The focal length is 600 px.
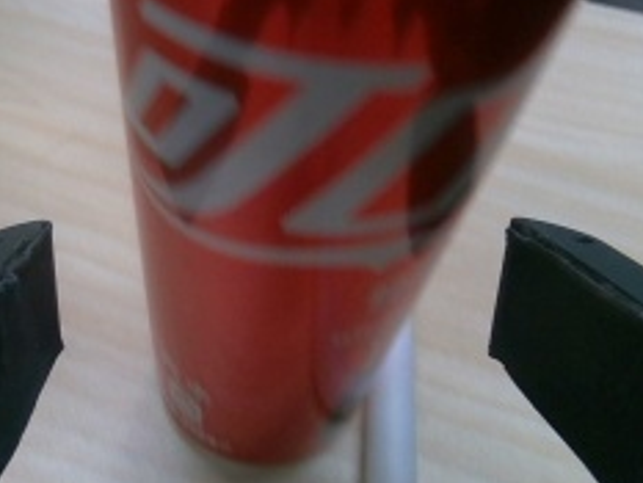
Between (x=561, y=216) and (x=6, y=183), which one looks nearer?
(x=6, y=183)

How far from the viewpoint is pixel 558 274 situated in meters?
0.088

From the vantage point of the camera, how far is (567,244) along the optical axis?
0.091 meters

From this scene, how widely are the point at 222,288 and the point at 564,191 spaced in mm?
176

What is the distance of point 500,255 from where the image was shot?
21.2 centimetres

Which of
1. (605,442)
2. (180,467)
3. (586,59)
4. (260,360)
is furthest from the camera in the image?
(586,59)

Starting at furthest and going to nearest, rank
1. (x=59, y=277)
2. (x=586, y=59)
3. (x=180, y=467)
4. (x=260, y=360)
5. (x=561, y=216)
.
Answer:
(x=586, y=59) > (x=561, y=216) > (x=59, y=277) > (x=180, y=467) > (x=260, y=360)

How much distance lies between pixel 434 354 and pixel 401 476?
0.040 metres

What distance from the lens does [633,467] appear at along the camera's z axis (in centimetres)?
7.8

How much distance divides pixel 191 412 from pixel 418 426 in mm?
65

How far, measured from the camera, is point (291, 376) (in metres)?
0.117

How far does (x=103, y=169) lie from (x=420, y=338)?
0.397 ft

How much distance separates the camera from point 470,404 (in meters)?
0.178

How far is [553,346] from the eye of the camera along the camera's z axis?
8.9 cm

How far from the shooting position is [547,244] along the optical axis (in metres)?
0.092

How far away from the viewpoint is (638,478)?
0.254 ft

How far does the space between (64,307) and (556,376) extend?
136mm

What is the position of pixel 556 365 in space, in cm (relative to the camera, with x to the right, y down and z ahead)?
(3.1, 1.7, 8.9)

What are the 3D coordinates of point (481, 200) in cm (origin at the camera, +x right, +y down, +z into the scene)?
(5.6, -1.5, 22.6)

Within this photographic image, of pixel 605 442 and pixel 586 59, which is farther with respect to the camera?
pixel 586 59

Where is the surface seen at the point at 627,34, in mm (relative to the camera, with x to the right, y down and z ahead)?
(144, -99, 309)

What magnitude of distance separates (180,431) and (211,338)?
59 millimetres

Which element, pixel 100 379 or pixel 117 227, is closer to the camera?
pixel 100 379
